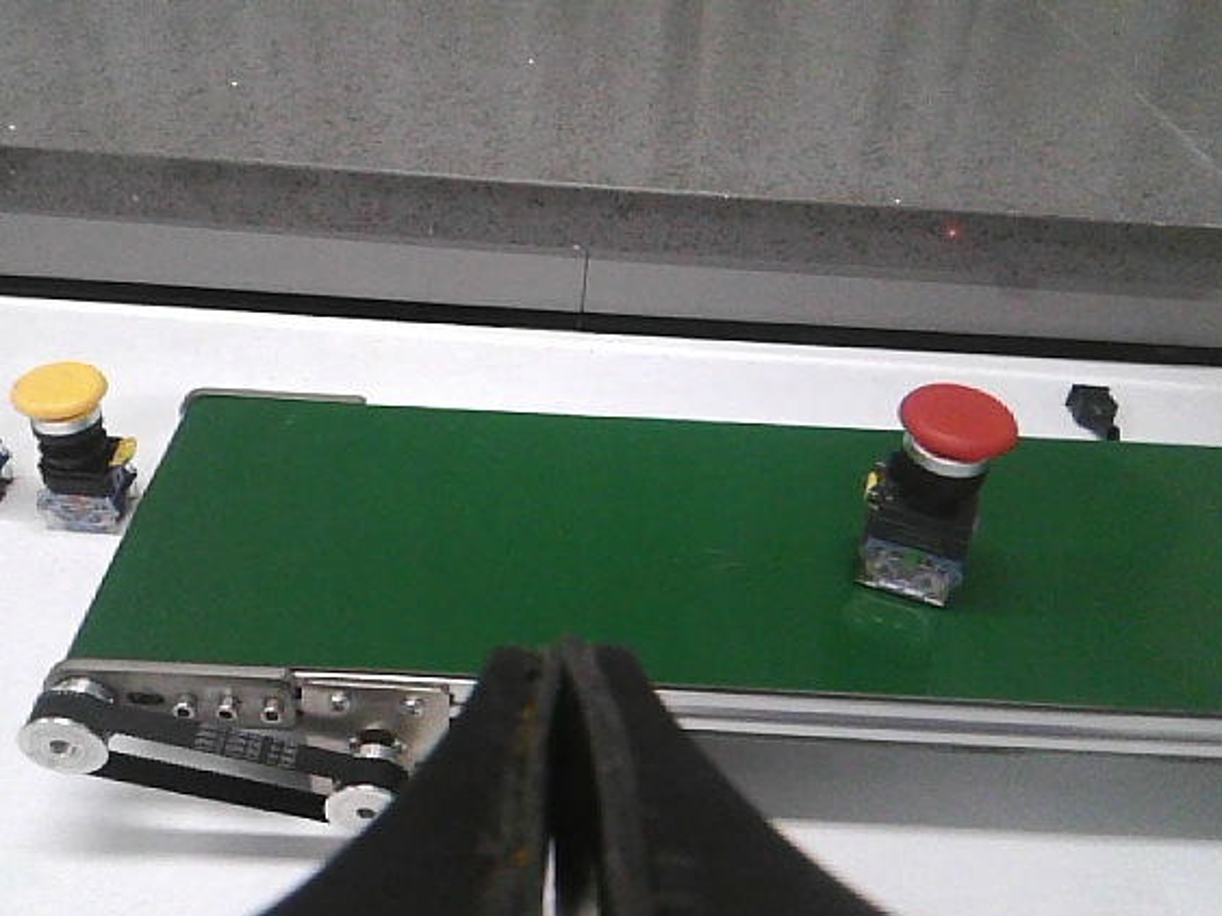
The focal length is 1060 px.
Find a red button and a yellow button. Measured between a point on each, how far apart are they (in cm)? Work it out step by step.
Red button: at (962, 424), depth ≈ 36.1 cm
Yellow button: at (57, 391), depth ≈ 45.8 cm
Gap across the image ≈ 35.1 cm
Depth gap = 45.8 - 36.1 = 9.7 cm
Total distance = √(gap across the image² + depth gap²) = √(35.1² + 9.7²) = 36.4 cm
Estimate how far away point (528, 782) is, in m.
0.086
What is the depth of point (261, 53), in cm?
72.1
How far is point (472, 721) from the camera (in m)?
0.098
